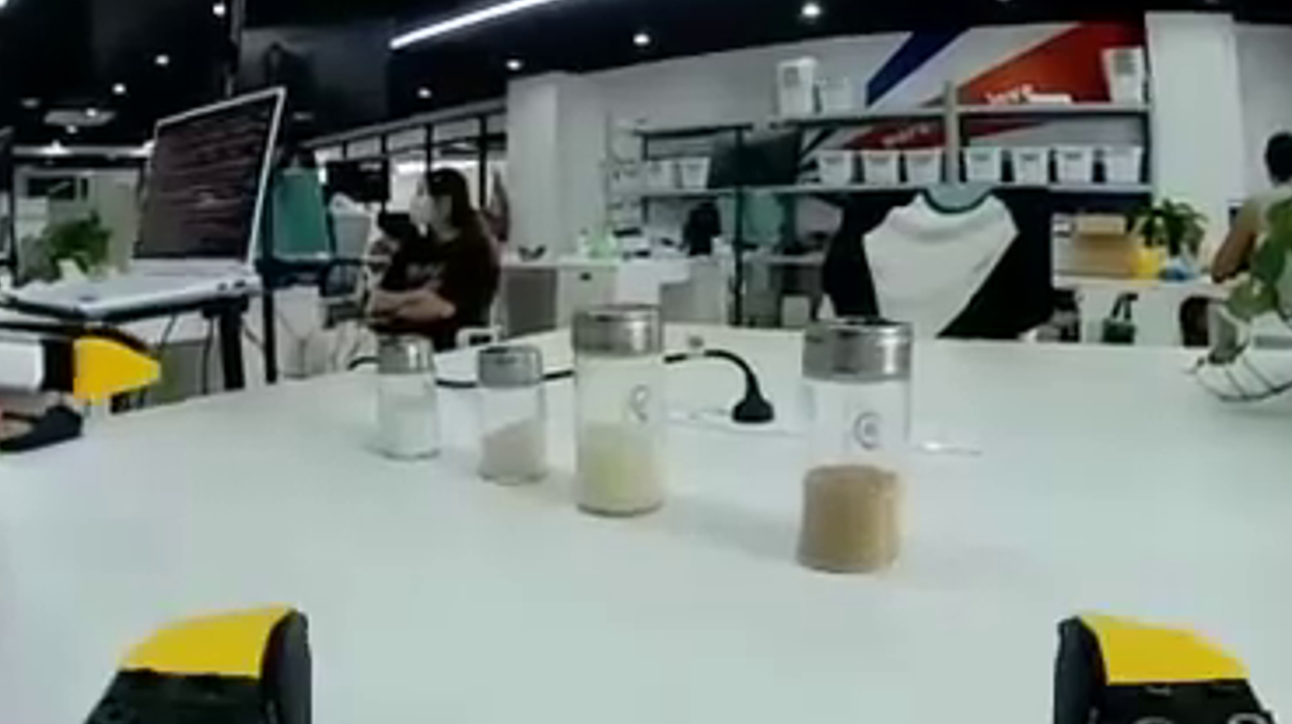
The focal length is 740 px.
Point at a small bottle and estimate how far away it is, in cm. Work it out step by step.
Location: (856, 362)
Endpoints: (808, 445), (910, 447)
Size in the image = √((910 - 808)² + (447 - 445)²) = 102 px
Real size ≈ 5.0 cm
Distance = focal length · real size / size in the image = 740 · 5.0 / 102 = 36.3 cm
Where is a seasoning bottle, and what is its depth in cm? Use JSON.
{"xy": [516, 414], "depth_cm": 47.9}
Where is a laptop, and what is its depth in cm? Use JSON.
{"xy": [204, 173], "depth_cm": 84.6}
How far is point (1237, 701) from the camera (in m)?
0.07
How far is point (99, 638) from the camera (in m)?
0.22
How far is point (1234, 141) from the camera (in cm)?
375.6
